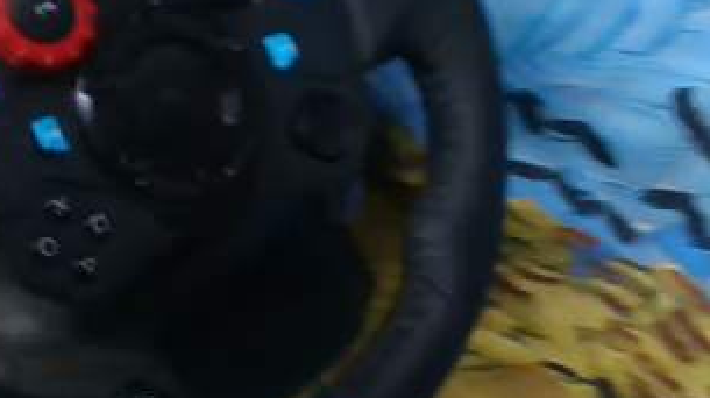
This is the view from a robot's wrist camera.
Q: Could you check which is nearer to the camera, the spot at pixel (576, 357) or the spot at pixel (110, 154)?
A: the spot at pixel (110, 154)
Q: I need the actual distance from the spot at pixel (82, 54) to the spot at pixel (175, 131), not the on-screen one. (Unit: centimetres) No need to be exact. Don't use digits.
A: four centimetres
Q: Estimate the distance from the camera to the spot at pixel (175, 131). (Unit: centimetres) No need to be exact. Don't use digits.
A: thirty-five centimetres
Q: Identify the one closer to the camera: the spot at pixel (82, 54) or the spot at pixel (448, 15).
A: the spot at pixel (82, 54)
